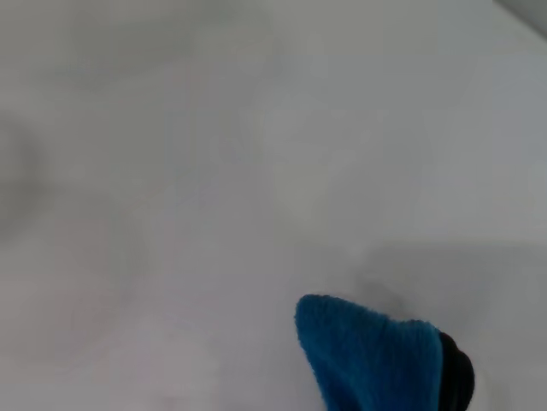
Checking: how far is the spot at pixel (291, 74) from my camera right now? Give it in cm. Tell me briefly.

The spot at pixel (291, 74) sits about 25.4 cm away.

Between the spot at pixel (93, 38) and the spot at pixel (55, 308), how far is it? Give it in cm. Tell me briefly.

Close to 13.0 cm.

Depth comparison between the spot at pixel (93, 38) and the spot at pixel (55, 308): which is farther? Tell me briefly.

The more distant is the spot at pixel (93, 38).

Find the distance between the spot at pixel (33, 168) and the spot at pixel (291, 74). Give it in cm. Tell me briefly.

It comes to 12.7 cm.

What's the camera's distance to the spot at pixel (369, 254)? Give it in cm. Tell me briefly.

Somewhere near 22.3 cm.

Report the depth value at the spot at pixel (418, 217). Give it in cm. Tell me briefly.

About 23.2 cm.

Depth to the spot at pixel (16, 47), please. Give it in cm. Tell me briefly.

25.1 cm from the camera.

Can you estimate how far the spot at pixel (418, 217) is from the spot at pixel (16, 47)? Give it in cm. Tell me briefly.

They're about 20.6 cm apart.

